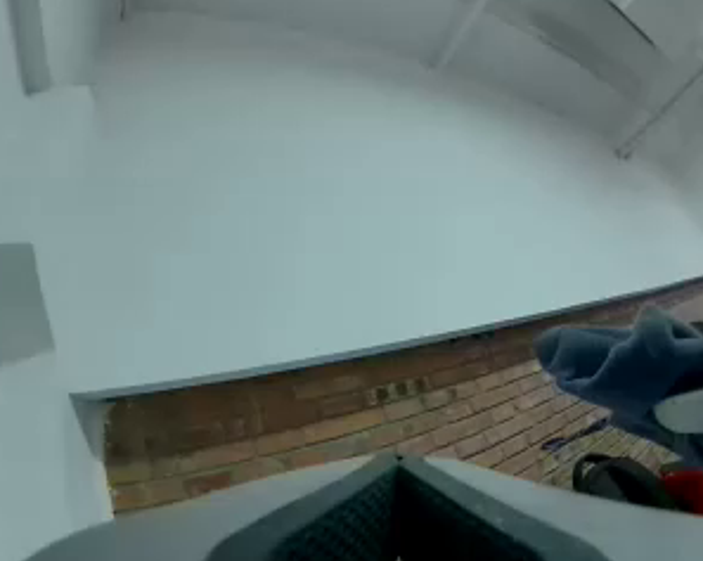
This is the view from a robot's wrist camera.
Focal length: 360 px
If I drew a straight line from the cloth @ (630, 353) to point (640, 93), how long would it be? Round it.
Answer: approximately 385 centimetres
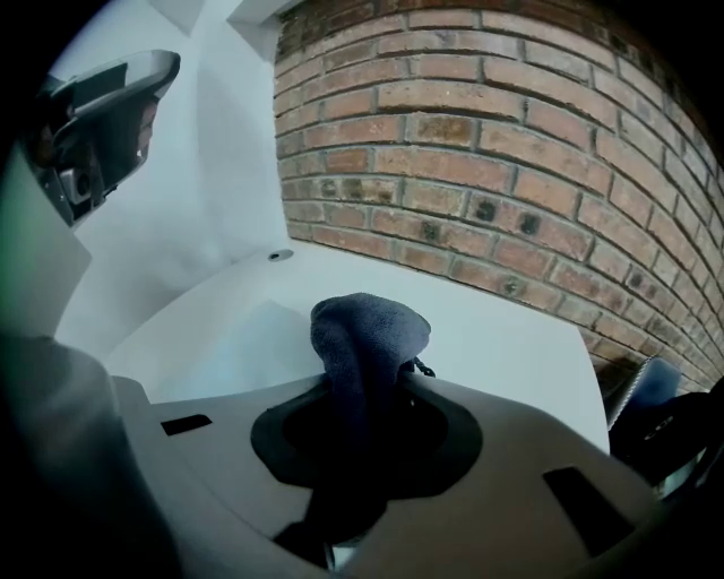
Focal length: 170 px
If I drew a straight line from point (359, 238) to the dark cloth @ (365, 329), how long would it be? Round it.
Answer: approximately 32 centimetres
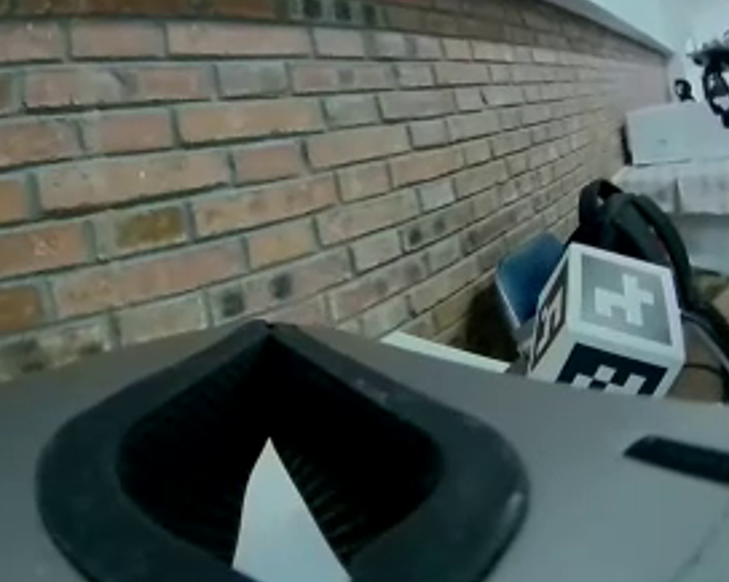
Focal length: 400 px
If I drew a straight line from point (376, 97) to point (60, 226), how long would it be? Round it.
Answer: approximately 53 centimetres
